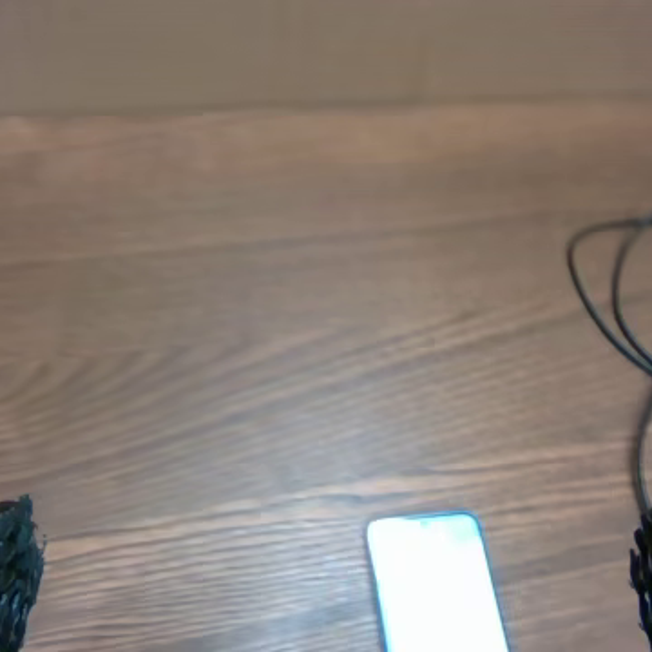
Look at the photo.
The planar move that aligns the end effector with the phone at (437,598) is 2.9 inches right and 9.5 inches down.
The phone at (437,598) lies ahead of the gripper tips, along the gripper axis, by 7.2 inches.
